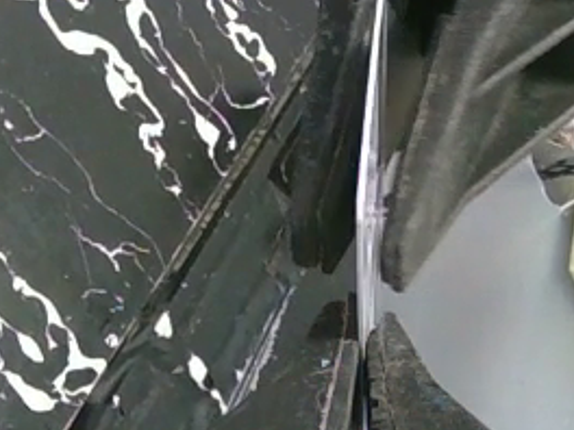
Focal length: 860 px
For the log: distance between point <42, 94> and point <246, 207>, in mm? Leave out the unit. 137
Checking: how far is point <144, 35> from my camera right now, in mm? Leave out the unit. 456
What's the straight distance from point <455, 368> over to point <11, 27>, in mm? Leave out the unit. 403
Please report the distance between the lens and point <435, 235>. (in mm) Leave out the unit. 146
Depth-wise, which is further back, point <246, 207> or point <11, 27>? point <246, 207>
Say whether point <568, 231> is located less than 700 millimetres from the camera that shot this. no
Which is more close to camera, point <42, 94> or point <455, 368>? point <42, 94>
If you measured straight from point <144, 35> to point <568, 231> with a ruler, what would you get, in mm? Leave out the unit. 575
